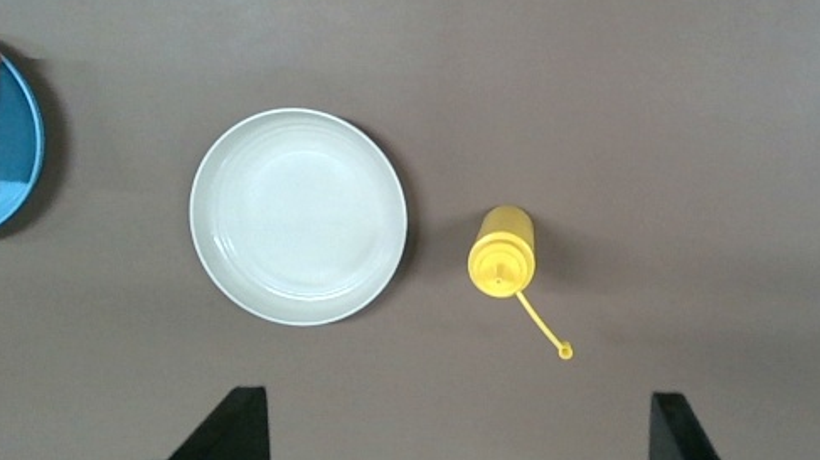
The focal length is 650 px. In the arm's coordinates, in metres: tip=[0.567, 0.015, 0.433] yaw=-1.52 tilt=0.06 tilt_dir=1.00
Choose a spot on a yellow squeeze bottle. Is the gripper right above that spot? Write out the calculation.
Yellow squeeze bottle: at (500, 263)
Spot straight below the gripper: (514, 196)
Offset right in the picture ≈ -0.004 m
Offset up in the picture ≈ -0.028 m
Picture right, in the arm's axes = (cos(yaw), sin(yaw)) = (cos(-1.52), sin(-1.52)) = (0.051, -0.999)
Picture up, in the arm's axes = (-sin(yaw), cos(yaw)) = (0.999, 0.051)
Move = offset right × picture right + offset up × picture up = -0.004 × (0.051, -0.999) + (-0.028) × (0.999, 0.051) = (-0.028, 0.003) m
Target = tip + move = (0.567, 0.015) + (-0.028, 0.003) = (0.539, 0.018) m
Length of the move = √((-0.028)² + 0.003²) = 0.028 m
Lined up (within 0.02 m)? 0.028 ≥ 0.02, so no
